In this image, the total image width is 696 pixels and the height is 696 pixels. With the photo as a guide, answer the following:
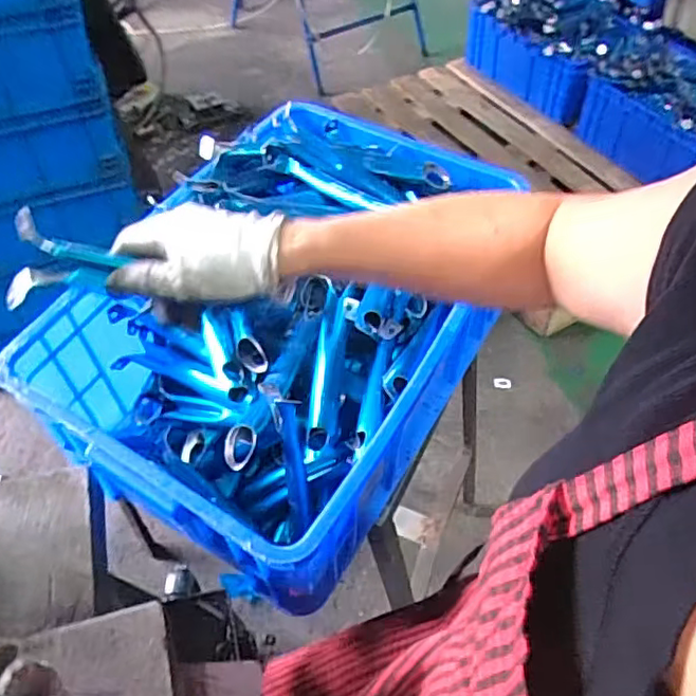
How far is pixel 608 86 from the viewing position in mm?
1789

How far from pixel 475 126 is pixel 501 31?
0.29 metres

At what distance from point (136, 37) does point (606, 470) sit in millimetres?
2584

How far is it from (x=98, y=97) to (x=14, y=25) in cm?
17.4

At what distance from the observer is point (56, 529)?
551mm

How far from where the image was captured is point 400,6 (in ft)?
7.76

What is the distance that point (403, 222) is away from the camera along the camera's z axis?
0.42m

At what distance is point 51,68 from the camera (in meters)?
1.16

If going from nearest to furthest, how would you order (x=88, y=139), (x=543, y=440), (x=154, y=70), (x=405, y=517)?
(x=405, y=517)
(x=88, y=139)
(x=543, y=440)
(x=154, y=70)

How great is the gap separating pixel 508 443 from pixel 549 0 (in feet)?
4.66

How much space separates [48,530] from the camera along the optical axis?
0.55 metres

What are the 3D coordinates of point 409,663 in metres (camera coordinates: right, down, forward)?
(0.048, 0.243, 0.488)

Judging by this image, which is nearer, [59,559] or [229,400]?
[59,559]

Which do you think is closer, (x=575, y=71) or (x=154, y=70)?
(x=575, y=71)

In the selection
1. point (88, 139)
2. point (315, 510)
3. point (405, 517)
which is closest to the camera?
point (315, 510)

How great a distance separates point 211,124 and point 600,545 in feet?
7.36

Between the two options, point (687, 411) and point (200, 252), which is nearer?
point (687, 411)

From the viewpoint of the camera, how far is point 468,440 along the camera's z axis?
3.767 ft

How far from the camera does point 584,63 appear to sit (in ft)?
6.21

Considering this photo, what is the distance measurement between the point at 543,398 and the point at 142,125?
62.98 inches

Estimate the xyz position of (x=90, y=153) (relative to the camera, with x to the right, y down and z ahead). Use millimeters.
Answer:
(-498, -376, 1292)

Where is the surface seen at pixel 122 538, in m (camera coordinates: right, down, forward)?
(-0.458, 0.390, 1.328)

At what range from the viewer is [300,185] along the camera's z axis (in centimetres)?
74.8
